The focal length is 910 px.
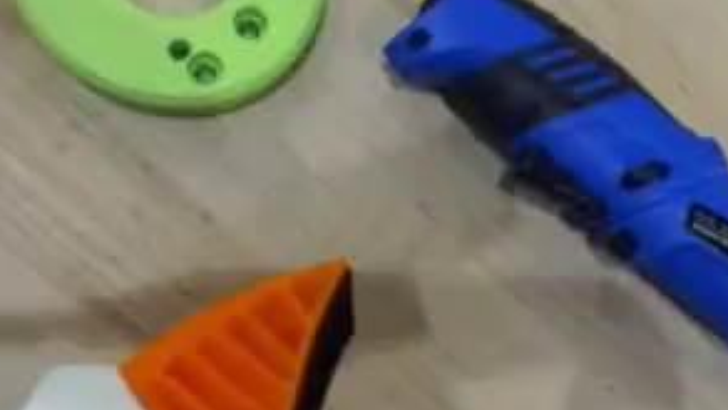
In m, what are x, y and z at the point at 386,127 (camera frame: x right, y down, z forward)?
(0.008, -0.026, 0.309)

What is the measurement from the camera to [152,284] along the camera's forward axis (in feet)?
0.961

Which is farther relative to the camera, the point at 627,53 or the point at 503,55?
the point at 627,53

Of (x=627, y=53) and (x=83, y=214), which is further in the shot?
(x=627, y=53)

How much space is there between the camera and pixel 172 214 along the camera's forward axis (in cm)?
29.5

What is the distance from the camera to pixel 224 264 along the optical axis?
0.974 ft

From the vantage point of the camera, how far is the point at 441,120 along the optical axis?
1.026 feet

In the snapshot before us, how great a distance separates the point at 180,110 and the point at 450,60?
8.5cm

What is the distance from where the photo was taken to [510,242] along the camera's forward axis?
31.4cm

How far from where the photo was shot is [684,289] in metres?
0.290

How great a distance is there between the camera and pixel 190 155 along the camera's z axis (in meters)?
0.298

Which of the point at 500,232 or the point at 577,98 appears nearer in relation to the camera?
the point at 577,98

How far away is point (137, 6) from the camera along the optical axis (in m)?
0.278

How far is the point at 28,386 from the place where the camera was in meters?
0.285

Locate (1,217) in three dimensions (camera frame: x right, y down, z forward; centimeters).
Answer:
(-10.3, 0.4, 28.7)

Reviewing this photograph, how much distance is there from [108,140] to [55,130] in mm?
14

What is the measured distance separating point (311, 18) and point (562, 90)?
8.0 centimetres

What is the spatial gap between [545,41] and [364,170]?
0.073m

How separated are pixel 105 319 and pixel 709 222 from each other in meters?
0.190

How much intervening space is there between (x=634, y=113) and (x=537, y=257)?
0.206 feet

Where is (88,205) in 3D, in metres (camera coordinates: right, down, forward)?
(-0.081, 0.000, 0.292)
